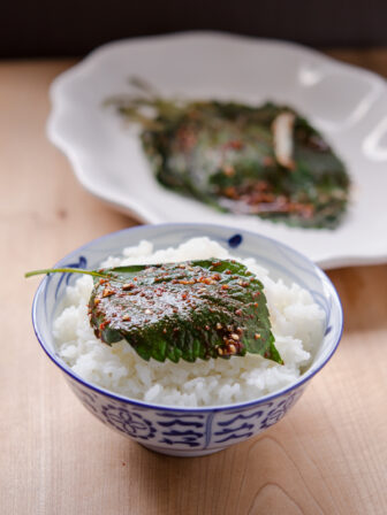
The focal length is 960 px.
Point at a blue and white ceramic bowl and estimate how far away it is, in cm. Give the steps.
Location: (189, 420)
Edges: (51, 358), (341, 328)
Apparent size = √((341 − 51)² + (358 − 328)²) = 292 px
Real size ≈ 11.1 cm
Distance = focal length × real size / apparent size = 960 × 11.1 / 292 = 36.5 cm
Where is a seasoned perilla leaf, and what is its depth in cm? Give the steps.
Location: (180, 309)
Edges: (25, 275), (270, 321)
Apparent size = √((270 − 25)² + (321 − 275)²) = 249 px
Real size ≈ 9.6 cm
Distance = focal length × real size / apparent size = 960 × 9.6 / 249 = 37.0 cm
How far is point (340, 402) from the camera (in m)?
0.433
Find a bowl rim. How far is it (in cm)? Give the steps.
Location: (188, 408)
Edges: (33, 325), (342, 332)
Apparent size = √((342 − 33)² + (332 − 325)²) = 309 px
Real size ≈ 11.5 cm
Distance = focal length × real size / apparent size = 960 × 11.5 / 309 = 35.7 cm
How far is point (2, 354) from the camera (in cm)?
45.7
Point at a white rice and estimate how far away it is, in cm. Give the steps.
Location: (197, 374)
Edges: (57, 341), (319, 341)
Apparent size = 319 − 57 = 262 px
Real size ≈ 10.2 cm
Distance = focal length × real size / apparent size = 960 × 10.2 / 262 = 37.4 cm
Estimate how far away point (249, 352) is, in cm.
36.5
